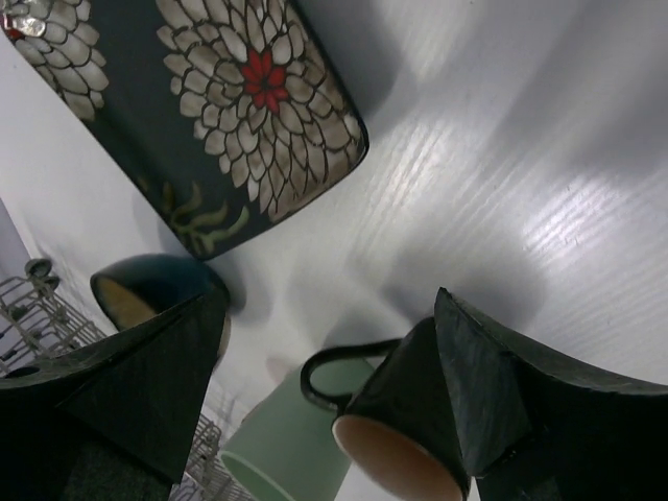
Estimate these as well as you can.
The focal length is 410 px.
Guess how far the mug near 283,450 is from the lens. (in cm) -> 24.3 centimeters
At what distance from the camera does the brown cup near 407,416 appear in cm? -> 17.8 centimeters
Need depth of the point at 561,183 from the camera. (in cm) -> 15.7 centimeters
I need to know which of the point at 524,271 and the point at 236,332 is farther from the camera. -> the point at 236,332
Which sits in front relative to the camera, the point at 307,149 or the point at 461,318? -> the point at 461,318
